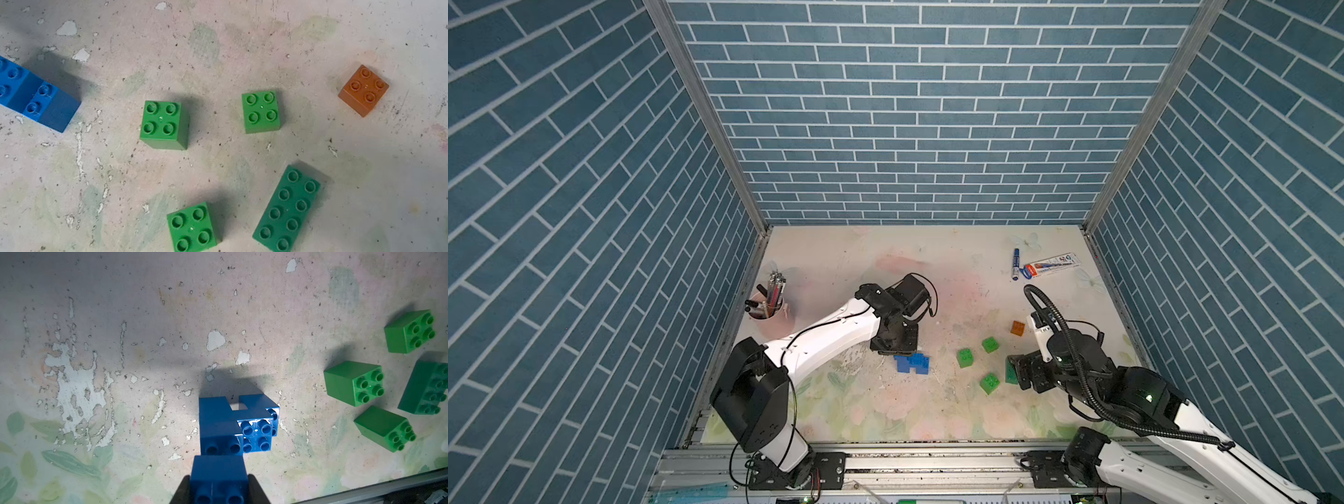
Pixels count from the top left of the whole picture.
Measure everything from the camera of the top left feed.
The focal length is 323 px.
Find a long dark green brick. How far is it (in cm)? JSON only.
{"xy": [287, 210], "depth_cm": 26.3}
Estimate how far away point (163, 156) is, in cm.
29.8
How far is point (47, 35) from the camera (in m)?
0.338
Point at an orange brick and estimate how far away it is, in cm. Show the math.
Pixel: (363, 90)
Edge pixels: (349, 80), (378, 102)
Size in pixels = √((378 - 349)² + (102 - 80)²) = 36 px
Physical size ≈ 3.1 cm
Depth = focal length × physical size / size in pixels = 323 × 3.1 / 36 = 27.8 cm
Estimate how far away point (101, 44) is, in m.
0.334
